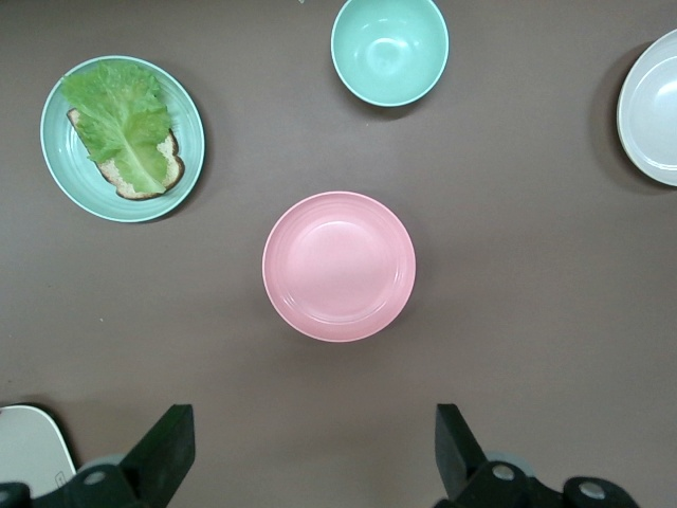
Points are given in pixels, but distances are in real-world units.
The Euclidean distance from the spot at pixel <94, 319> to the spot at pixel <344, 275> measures 347 mm.
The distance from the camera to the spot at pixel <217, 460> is 592 mm.
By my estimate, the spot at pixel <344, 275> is 553 mm from the camera.
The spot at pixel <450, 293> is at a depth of 562 mm.
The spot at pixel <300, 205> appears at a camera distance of 521 mm.
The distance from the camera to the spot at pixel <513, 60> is 518 mm.
